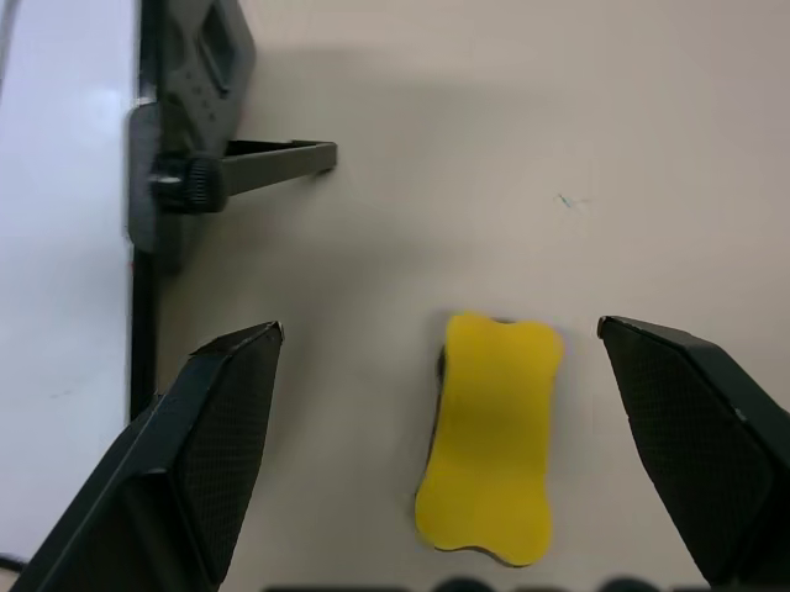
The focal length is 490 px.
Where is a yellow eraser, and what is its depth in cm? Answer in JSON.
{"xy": [491, 439], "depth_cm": 15.3}
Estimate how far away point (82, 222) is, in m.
0.126
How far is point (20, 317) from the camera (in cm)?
13.2
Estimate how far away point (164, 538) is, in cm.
6.1
